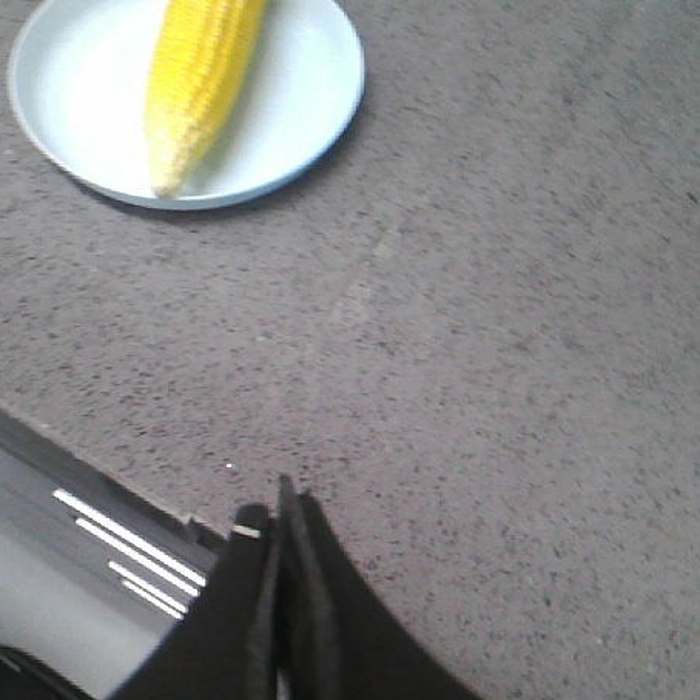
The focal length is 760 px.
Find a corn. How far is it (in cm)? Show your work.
Pixel: (196, 77)
Opposite edges: (146, 79), (235, 105)
Apparent span = √((235 - 146)² + (105 - 79)²) = 93 px
Actual span ≈ 4.5 cm
Depth = focal length · actual span / apparent span = 760 · 4.5 / 93 = 36.8 cm
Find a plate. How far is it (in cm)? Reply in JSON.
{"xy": [306, 107], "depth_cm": 41.1}
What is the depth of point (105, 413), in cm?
32.9
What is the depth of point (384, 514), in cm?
31.1
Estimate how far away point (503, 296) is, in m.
0.36
